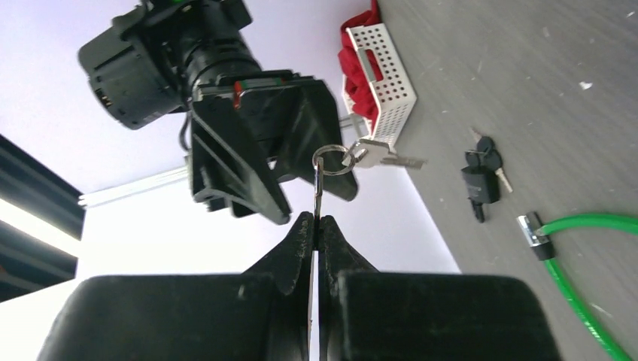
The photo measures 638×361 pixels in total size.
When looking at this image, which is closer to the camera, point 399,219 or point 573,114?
point 573,114

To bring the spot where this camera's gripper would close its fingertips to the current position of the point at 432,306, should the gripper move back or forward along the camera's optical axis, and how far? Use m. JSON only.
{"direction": "back", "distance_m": 0.117}

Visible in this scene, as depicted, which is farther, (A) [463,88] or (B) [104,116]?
(B) [104,116]

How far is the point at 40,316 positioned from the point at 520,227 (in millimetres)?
1287

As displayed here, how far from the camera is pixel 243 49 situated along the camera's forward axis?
24.2cm

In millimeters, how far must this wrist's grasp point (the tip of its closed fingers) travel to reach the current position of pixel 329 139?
59

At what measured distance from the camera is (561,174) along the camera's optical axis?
0.342 m

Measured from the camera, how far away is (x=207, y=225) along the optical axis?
2.934 ft

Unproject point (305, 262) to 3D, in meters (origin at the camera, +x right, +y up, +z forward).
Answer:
(-0.004, -0.022, 0.089)

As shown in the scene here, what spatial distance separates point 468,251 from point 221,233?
23.78 inches

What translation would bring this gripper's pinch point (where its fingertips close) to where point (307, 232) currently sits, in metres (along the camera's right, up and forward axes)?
(-0.002, 0.000, -0.035)

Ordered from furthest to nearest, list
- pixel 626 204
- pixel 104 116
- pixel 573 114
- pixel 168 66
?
pixel 104 116, pixel 573 114, pixel 626 204, pixel 168 66

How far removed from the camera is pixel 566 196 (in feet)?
1.131

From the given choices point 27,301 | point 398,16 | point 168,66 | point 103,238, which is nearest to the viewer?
point 168,66

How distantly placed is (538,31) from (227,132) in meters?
0.324

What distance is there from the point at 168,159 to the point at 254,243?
1.259 ft

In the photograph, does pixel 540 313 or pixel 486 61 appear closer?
pixel 540 313

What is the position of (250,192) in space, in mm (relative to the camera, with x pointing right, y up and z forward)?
(-37, -6, 178)

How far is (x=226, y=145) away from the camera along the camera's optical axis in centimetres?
17.1

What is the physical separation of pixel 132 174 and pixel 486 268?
0.972 meters

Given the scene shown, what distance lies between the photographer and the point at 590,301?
357 mm

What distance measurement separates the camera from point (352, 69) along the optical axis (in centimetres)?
73.6

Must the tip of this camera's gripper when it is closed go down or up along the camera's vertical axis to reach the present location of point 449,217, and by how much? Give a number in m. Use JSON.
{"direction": "down", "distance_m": 0.055}

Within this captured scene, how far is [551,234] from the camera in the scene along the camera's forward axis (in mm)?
384

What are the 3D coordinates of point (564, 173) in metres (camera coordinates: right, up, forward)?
(0.258, 0.010, 0.338)

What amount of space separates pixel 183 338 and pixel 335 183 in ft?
0.515

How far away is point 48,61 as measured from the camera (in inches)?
26.08
